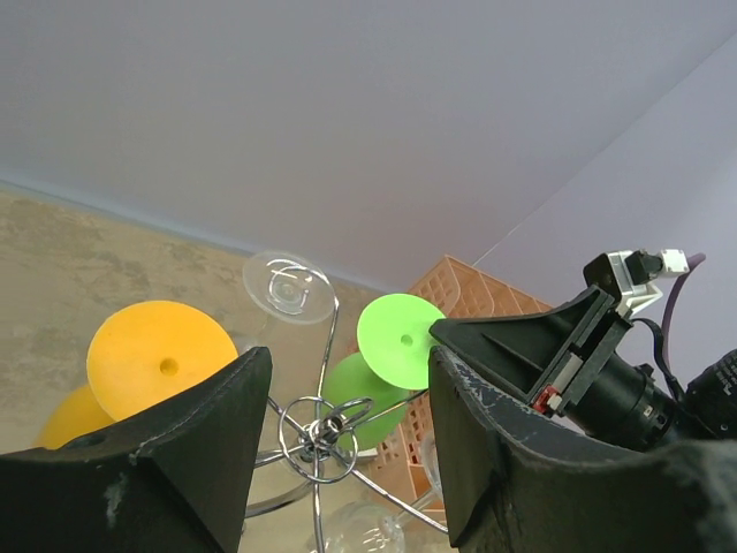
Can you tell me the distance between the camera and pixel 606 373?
0.295m

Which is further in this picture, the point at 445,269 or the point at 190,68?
the point at 445,269

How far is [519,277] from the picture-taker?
39.61 inches

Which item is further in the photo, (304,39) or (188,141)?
(188,141)

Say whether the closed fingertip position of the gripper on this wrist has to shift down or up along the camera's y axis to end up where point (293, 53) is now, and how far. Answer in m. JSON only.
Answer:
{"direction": "up", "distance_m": 0.335}

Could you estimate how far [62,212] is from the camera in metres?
0.643

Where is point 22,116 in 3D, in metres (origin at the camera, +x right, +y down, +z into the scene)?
(-0.460, -0.213, 0.578)

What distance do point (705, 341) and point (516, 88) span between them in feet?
1.696

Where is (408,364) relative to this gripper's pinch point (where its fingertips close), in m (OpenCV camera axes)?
(0.031, 0.033, 0.160)

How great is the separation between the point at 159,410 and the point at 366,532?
0.308 meters

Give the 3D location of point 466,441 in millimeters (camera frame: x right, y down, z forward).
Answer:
(19, 33, 92)

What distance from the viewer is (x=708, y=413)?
28.1 cm

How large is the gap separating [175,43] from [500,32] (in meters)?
0.458

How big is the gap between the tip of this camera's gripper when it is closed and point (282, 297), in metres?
0.168

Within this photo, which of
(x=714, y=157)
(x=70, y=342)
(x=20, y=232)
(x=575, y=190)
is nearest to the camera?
(x=70, y=342)

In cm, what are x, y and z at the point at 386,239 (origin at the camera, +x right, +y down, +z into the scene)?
(2.5, -8.7, 94.8)

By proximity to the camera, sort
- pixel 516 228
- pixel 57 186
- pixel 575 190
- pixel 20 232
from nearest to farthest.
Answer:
pixel 20 232
pixel 57 186
pixel 575 190
pixel 516 228

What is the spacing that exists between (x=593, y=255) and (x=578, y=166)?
196 mm

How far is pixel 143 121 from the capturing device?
0.625 m

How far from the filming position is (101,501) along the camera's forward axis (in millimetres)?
54

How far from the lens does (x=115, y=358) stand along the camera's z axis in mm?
210

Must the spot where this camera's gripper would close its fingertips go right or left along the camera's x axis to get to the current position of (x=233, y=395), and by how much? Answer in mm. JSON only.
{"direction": "left", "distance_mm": 25}

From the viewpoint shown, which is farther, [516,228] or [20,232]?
[516,228]

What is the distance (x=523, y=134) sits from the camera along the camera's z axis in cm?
82.7

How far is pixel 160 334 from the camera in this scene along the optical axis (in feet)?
0.757

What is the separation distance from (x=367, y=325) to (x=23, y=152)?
603 mm

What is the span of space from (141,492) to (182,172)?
2.364ft
